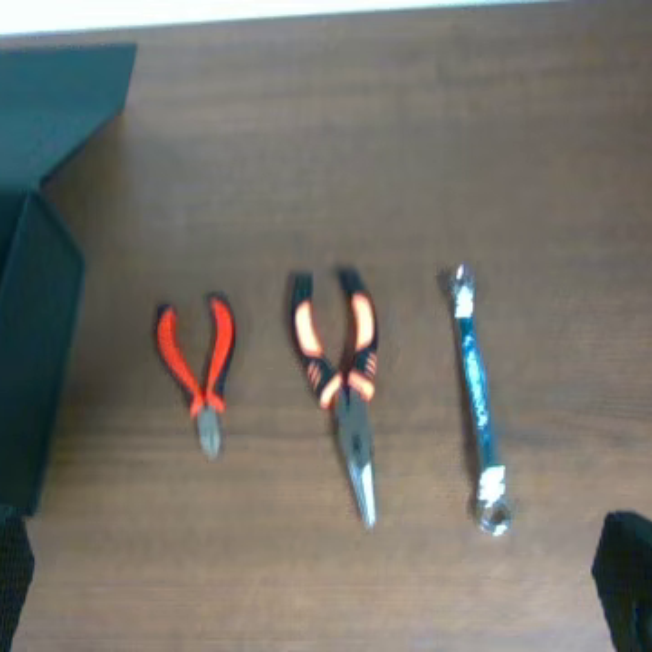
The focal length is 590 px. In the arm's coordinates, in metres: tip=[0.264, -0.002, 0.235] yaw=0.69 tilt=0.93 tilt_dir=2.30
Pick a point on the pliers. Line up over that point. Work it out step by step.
Pliers: pixel (343, 386)
Spot straight below the gripper: (332, 614)
Gap right in the image ≈ 0.007 m
Gap up in the image ≈ 0.125 m
Image right, in the arm's axes = (cos(yaw), sin(yaw)) = (cos(0.69), sin(0.69)) = (0.771, 0.637)
Image up, in the arm's axes = (-sin(yaw), cos(yaw)) = (-0.637, 0.771)
Move = gap right × image right + gap up × image up = 0.007 × (0.771, 0.637) + 0.125 × (-0.637, 0.771) = (-0.074, 0.101) m
Target = tip + move = (0.264, -0.002) + (-0.074, 0.101) = (0.190, 0.099) m
Distance to move = √((-0.074)² + 0.101²) = 0.125 m
Lined up already (within 0.02 m)? 0.125 ≥ 0.02, so no
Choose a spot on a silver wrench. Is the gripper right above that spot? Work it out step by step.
Silver wrench: pixel (491, 506)
Spot straight below the gripper: (332, 614)
Gap right in the image ≈ 0.090 m
Gap up in the image ≈ 0.055 m
Image right, in the arm's axes = (cos(yaw), sin(yaw)) = (cos(0.69), sin(0.69)) = (0.771, 0.637)
Image up, in the arm's axes = (-sin(yaw), cos(yaw)) = (-0.637, 0.771)
Move = gap right × image right + gap up × image up = 0.090 × (0.771, 0.637) + 0.055 × (-0.637, 0.771) = (0.034, 0.100) m
Target = tip + move = (0.264, -0.002) + (0.034, 0.100) = (0.298, 0.098) m
Distance to move = √(0.034² + 0.100²) = 0.106 m
Lined up (within 0.02 m)? 0.106 ≥ 0.02, so no
